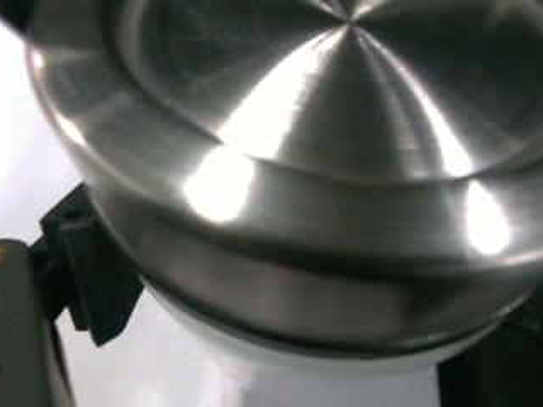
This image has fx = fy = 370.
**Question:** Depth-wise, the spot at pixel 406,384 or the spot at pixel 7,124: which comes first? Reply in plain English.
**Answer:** Checking the spot at pixel 406,384 against the spot at pixel 7,124, the one with less depth is the spot at pixel 406,384.

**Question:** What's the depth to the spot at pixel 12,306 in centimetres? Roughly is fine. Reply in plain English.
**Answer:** From the viewpoint of this photo, the spot at pixel 12,306 is 6 centimetres away.

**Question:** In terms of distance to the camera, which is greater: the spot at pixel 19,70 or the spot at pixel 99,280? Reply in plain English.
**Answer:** Of the spot at pixel 19,70 and the spot at pixel 99,280, the more remote from the camera is the spot at pixel 19,70.

